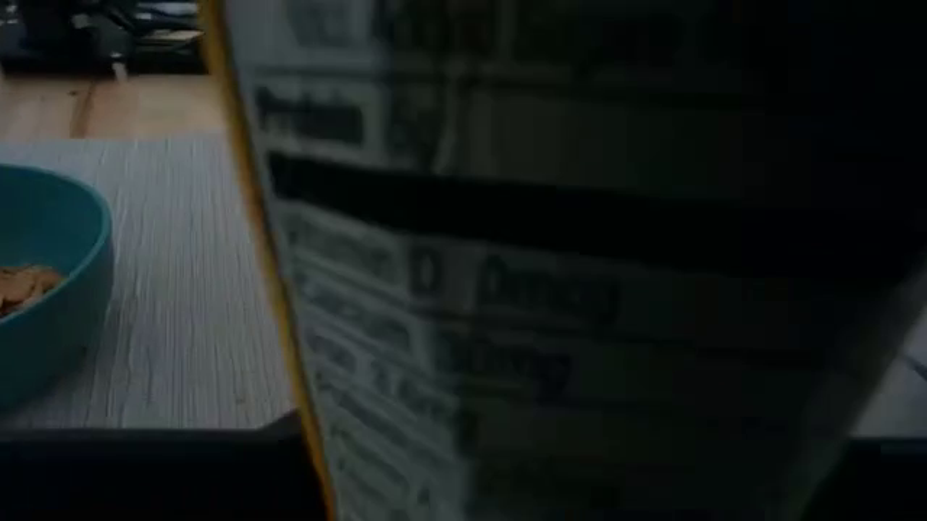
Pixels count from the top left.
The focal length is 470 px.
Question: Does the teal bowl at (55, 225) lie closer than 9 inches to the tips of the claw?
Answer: No.

